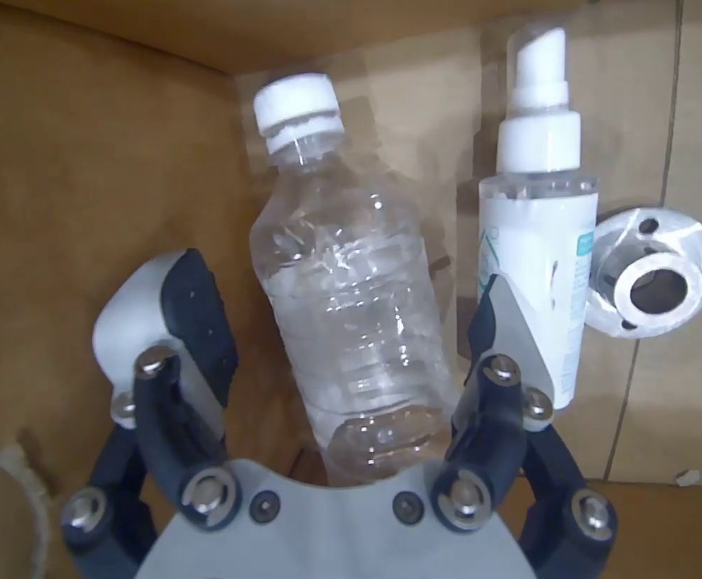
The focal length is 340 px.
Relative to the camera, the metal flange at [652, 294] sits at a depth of 133mm.
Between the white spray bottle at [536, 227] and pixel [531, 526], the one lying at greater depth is the white spray bottle at [536, 227].
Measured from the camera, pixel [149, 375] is 73mm away.
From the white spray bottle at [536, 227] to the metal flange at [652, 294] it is 66mm.
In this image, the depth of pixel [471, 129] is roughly 137mm.
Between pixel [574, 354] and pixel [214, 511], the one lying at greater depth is pixel [574, 354].
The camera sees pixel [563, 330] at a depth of 122mm.
